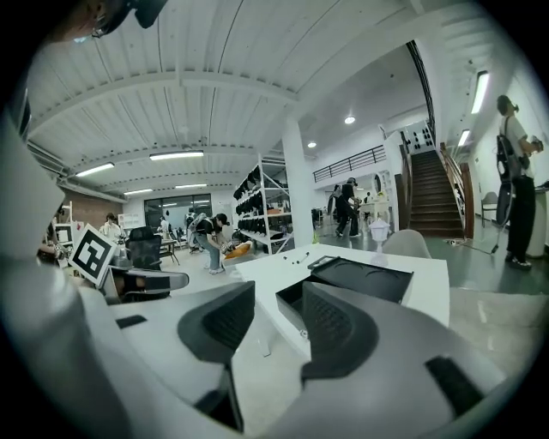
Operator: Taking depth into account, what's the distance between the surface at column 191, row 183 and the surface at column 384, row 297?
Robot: 5.80 meters
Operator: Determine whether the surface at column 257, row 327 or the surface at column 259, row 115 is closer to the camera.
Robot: the surface at column 257, row 327
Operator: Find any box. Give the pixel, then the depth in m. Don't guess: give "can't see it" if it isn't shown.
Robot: column 349, row 285, 0.27 meters
